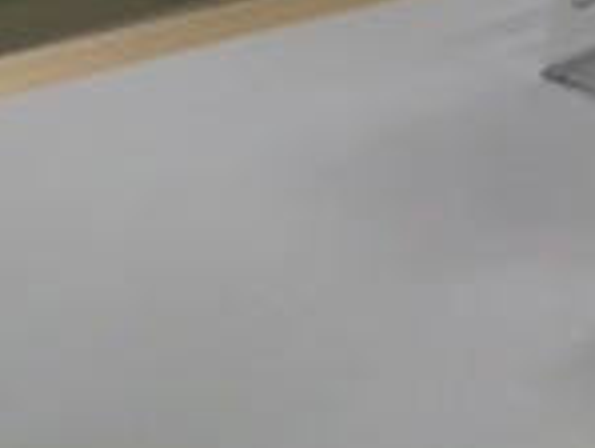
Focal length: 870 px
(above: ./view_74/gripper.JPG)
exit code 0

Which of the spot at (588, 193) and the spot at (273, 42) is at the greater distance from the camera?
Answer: The spot at (273, 42)
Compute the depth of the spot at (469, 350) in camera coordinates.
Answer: Approx. 25.8 centimetres
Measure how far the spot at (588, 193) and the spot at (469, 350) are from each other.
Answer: Approx. 11.0 centimetres
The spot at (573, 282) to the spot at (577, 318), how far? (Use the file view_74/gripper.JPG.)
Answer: Approx. 1.9 centimetres
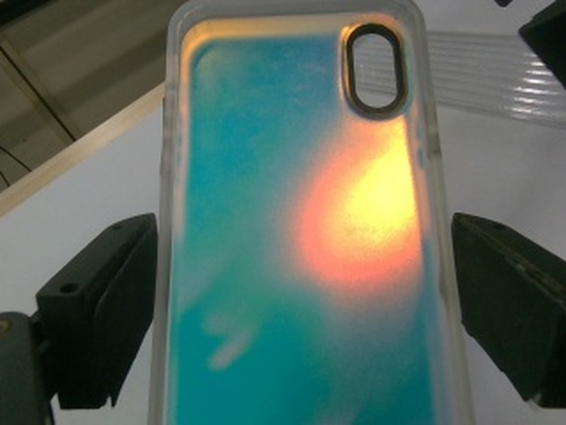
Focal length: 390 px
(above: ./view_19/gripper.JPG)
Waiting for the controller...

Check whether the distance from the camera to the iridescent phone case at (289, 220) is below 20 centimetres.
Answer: Yes
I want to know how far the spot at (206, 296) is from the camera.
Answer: Approx. 8.3 centimetres
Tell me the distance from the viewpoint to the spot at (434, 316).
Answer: Approx. 8.4 centimetres
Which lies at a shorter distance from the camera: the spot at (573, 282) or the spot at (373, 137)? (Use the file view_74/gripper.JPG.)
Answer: The spot at (573, 282)
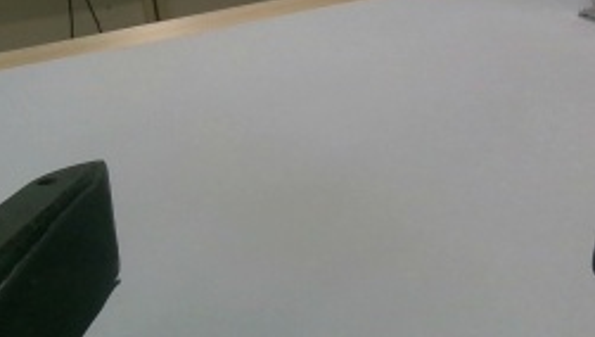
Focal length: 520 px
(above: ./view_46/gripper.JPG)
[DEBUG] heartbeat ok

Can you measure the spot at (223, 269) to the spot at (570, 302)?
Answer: Approx. 13.4 centimetres
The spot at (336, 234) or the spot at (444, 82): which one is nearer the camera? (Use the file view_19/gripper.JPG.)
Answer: The spot at (336, 234)
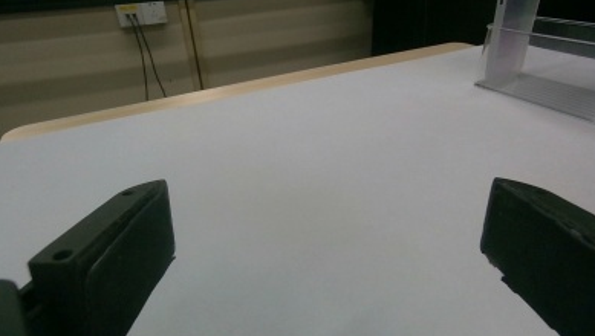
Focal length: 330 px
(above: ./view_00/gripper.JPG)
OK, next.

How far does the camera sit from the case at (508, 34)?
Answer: Approx. 37.7 centimetres
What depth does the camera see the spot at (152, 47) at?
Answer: Approx. 130.4 centimetres
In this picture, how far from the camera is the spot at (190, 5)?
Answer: Approx. 131.7 centimetres
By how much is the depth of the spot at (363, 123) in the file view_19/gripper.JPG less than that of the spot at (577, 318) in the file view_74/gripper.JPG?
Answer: 17.7 centimetres
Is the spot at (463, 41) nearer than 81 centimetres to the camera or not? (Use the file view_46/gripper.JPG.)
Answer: Yes
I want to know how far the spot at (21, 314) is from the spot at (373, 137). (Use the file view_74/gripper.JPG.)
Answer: Approx. 17.1 centimetres
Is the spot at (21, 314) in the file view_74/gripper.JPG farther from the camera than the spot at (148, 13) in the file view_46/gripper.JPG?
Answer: No
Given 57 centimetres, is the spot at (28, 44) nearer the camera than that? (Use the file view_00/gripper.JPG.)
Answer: No
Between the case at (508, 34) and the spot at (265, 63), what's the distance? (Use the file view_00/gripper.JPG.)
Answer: Approx. 133.9 centimetres
